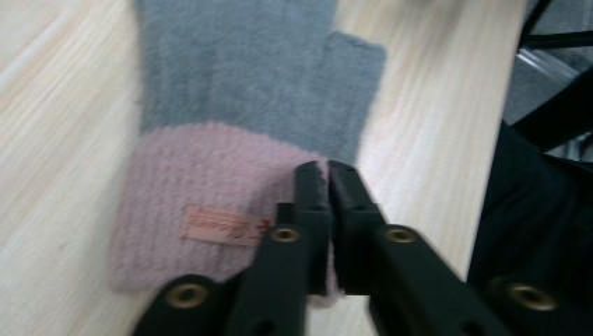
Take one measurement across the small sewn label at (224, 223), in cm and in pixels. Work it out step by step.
Real size ≈ 1.1 cm
Opposite edges: (222, 242), (227, 210)
Size in the image = √((227 - 222)² + (242 - 210)²) = 32 px
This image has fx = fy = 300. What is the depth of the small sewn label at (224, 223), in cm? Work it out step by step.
Distance = focal length · real size / size in the image = 300 · 1.1 / 32 = 10.3 cm
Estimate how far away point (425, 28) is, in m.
0.189
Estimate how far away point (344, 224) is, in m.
0.075
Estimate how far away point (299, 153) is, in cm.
13.7
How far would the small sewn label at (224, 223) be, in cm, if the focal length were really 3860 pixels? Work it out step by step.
Distance = focal length · real size / size in the image = 3860 · 1.1 / 32 = 132.7 cm
